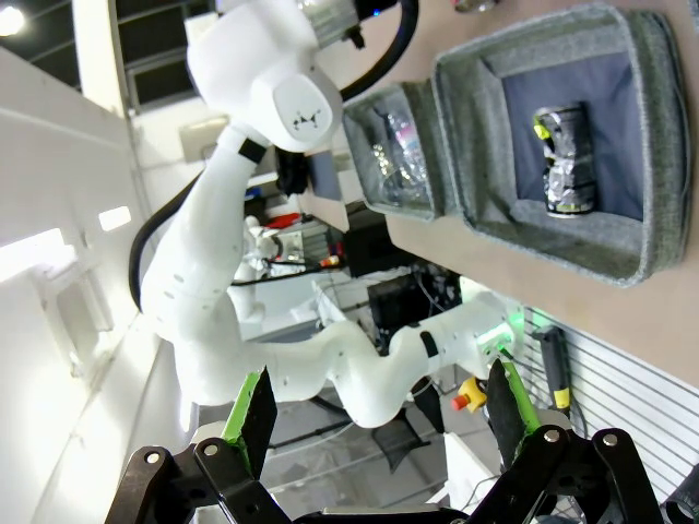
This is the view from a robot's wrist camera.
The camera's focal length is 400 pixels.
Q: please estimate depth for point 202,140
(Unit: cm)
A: 404.1 centimetres
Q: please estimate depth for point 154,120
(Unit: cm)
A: 378.1 centimetres
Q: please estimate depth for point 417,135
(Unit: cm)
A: 54.2 centimetres
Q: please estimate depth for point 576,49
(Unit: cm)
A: 30.1 centimetres
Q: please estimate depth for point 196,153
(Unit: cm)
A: 406.5 centimetres
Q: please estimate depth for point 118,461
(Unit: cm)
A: 210.9 centimetres
